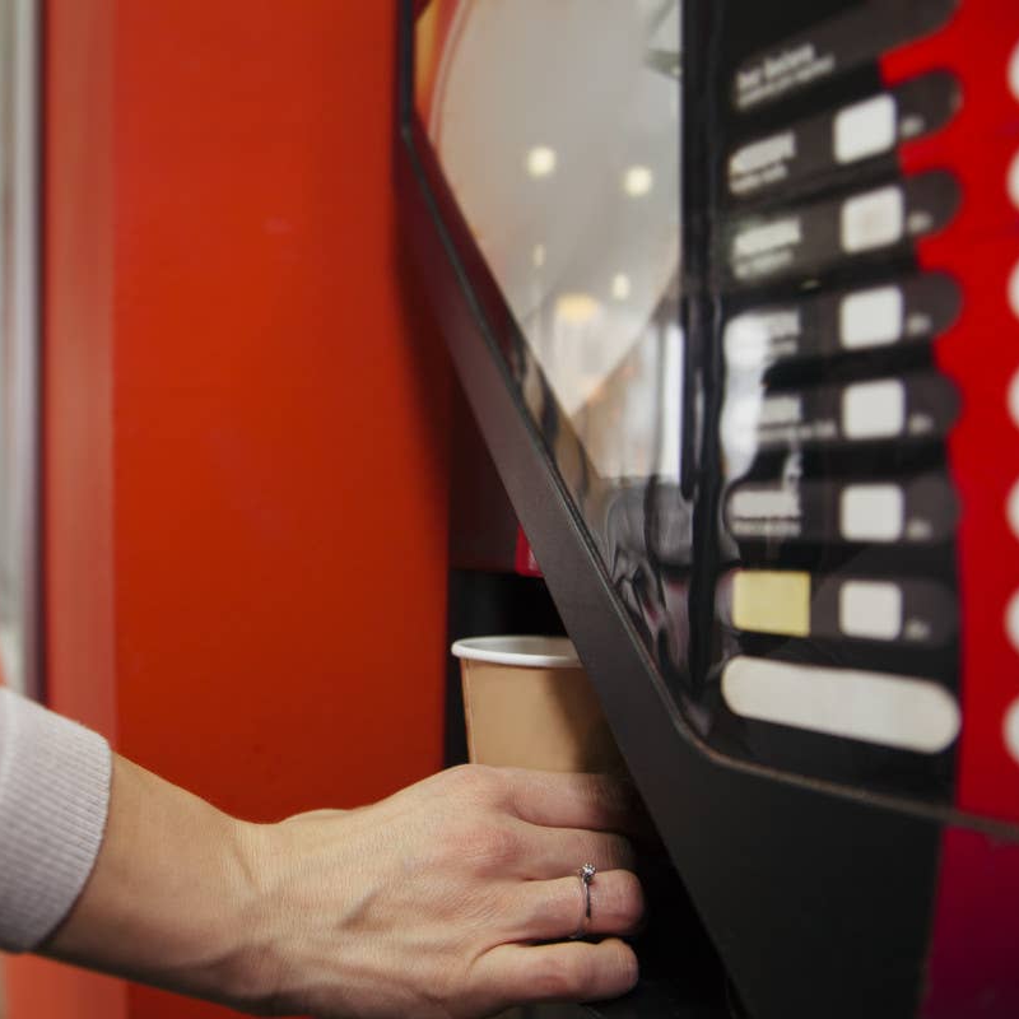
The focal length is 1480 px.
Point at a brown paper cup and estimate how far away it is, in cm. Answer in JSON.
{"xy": [533, 706], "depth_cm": 62.6}
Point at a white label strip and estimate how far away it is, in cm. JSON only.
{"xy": [845, 702], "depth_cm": 47.2}
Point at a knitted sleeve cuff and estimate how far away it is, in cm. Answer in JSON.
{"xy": [27, 834], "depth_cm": 53.7}
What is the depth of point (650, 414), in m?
0.545
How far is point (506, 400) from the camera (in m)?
0.642
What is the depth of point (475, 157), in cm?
69.8
